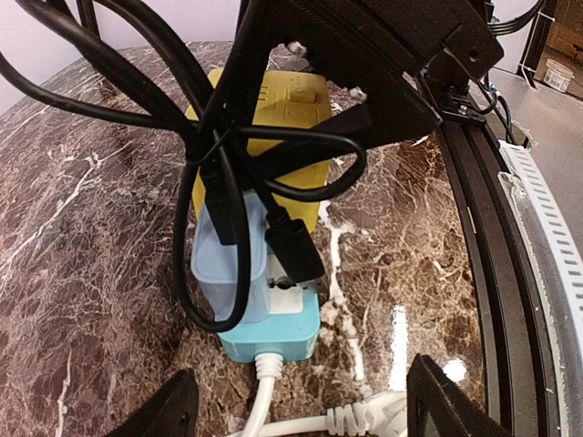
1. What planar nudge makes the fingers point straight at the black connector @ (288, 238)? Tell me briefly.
1 millimeter left and 35 millimeters up, roughly.
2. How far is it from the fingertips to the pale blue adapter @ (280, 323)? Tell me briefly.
Approximately 43 millimeters.
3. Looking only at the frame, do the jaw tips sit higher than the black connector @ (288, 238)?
No.
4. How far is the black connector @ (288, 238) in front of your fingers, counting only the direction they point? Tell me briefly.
36 millimeters.
